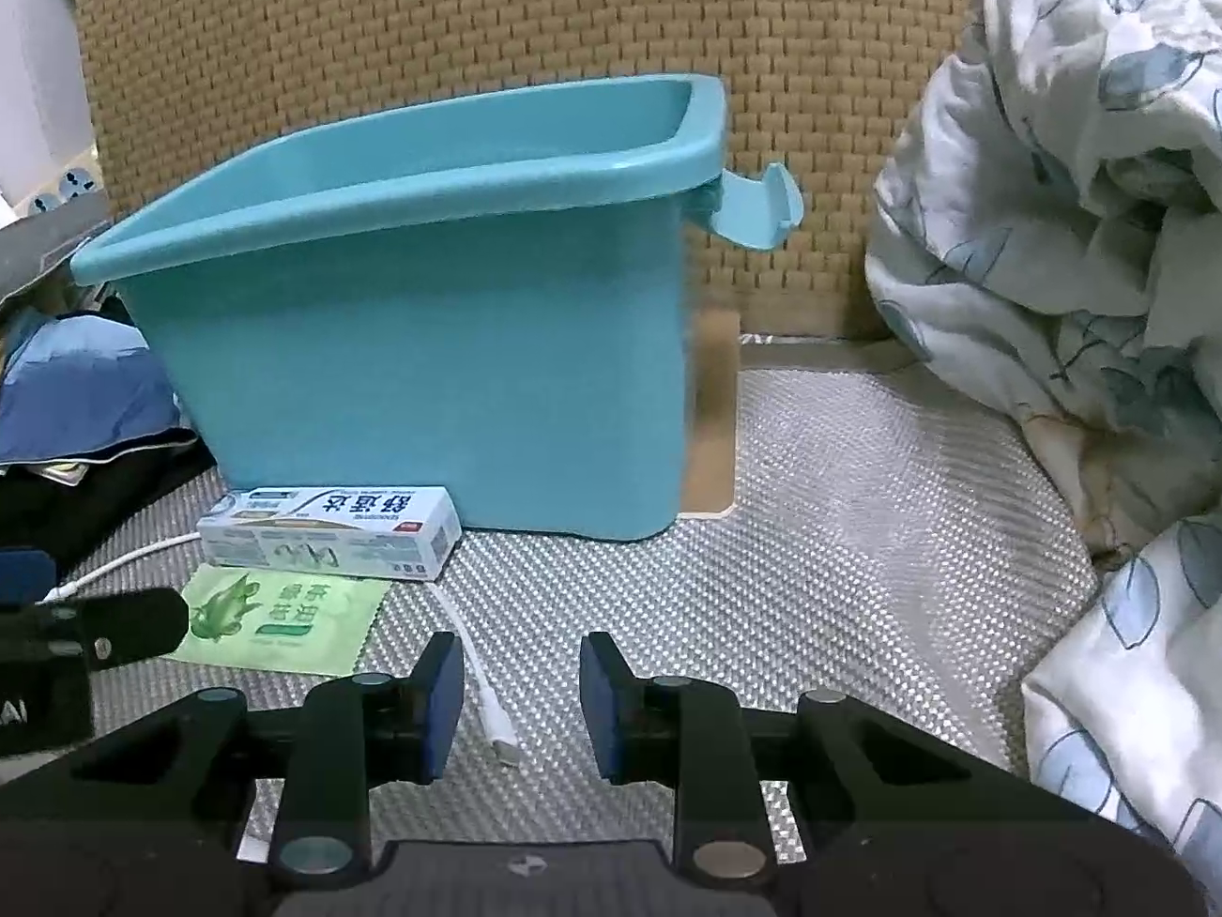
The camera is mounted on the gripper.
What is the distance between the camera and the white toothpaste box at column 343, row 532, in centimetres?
around 27.1cm
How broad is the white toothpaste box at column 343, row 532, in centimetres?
around 3.6cm
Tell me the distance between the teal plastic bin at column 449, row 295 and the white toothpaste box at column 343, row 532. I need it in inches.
around 4.2in
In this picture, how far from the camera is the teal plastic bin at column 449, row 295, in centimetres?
around 21.5cm
